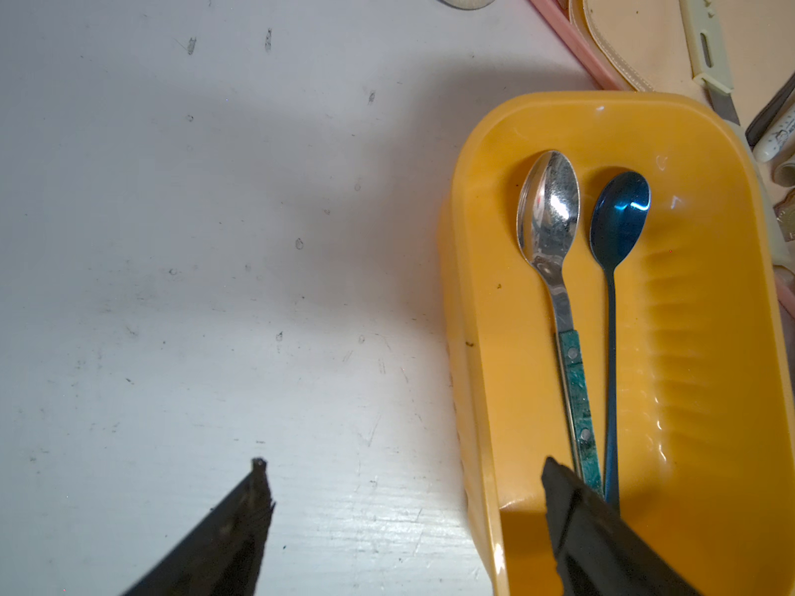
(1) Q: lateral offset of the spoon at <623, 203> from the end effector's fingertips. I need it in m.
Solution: 0.132 m to the right.
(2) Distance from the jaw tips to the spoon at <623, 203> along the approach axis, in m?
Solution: About 0.140 m.
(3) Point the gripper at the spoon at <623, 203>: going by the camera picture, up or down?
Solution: Up.
